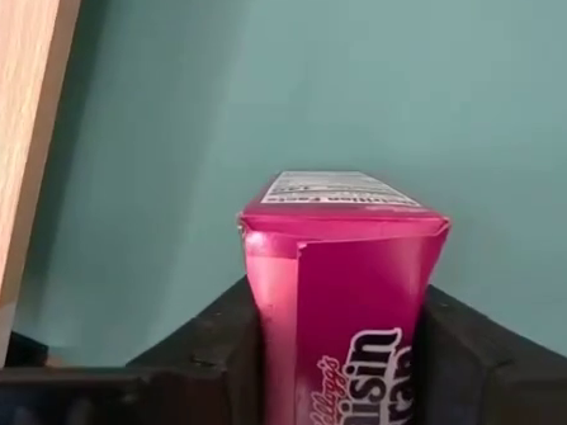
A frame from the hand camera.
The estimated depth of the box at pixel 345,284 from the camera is 7.5 cm.
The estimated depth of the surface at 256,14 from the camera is 19.5 cm.
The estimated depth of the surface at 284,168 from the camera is 20.6 cm.
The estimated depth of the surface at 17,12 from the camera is 16.2 cm.
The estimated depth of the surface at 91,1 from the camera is 20.5 cm.
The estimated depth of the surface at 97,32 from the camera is 20.8 cm.
